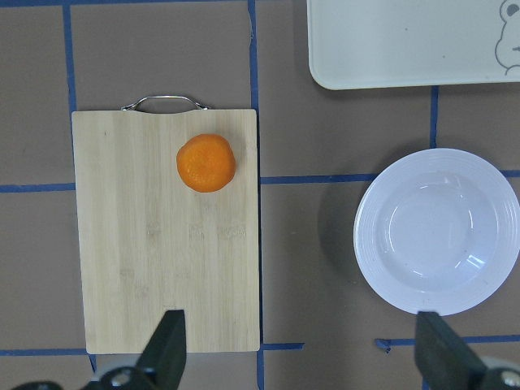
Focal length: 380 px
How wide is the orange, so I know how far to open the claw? 6.8cm
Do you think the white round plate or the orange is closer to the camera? The orange
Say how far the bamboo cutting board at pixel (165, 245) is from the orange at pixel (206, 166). 14.4cm
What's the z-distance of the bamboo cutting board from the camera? 50.9cm
